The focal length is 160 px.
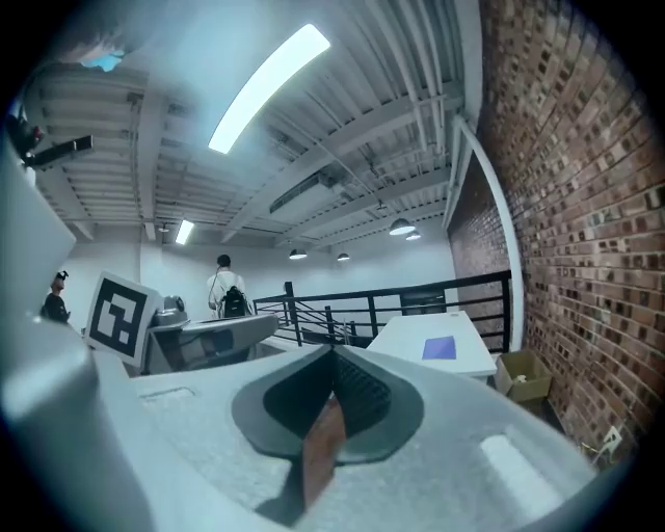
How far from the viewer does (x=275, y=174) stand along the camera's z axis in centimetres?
227.8

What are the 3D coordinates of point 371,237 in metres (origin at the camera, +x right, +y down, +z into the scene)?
(1.712, -1.407, 7.039)

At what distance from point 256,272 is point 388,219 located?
15.668 feet

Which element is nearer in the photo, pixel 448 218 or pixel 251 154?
pixel 251 154

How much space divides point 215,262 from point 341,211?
375.1 cm

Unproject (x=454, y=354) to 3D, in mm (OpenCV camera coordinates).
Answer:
(533, 385, 544)

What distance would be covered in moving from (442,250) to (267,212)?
632.8 cm

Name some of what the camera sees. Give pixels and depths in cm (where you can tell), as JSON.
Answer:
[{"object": "table", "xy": [405, 333], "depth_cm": 94.7}, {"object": "notebook", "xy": [440, 347], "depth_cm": 64.3}, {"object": "backpack", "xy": [236, 303]}]

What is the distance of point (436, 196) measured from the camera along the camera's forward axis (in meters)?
3.909

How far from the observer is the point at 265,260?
5142mm

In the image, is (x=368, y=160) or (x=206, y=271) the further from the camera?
(x=206, y=271)

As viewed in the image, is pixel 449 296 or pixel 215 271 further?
pixel 449 296

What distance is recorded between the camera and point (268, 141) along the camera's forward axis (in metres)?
1.608

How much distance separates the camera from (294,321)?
2628mm

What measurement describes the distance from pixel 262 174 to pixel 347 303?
252.31 inches

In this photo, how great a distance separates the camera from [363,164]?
2308 millimetres

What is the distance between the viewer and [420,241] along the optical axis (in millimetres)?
6033

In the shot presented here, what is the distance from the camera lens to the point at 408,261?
6283 millimetres
